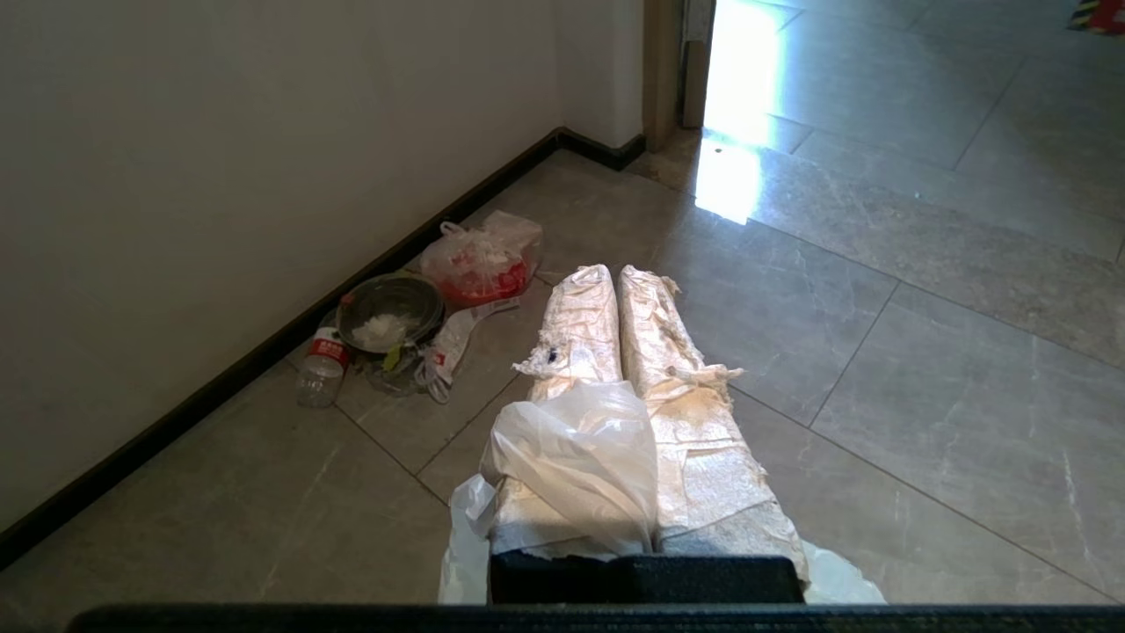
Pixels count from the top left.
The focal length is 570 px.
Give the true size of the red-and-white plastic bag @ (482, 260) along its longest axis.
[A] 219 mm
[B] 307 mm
[A] 219 mm
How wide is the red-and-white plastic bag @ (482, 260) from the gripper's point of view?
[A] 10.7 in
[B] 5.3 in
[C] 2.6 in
[B] 5.3 in
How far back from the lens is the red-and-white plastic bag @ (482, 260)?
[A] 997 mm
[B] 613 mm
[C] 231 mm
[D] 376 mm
[A] 997 mm
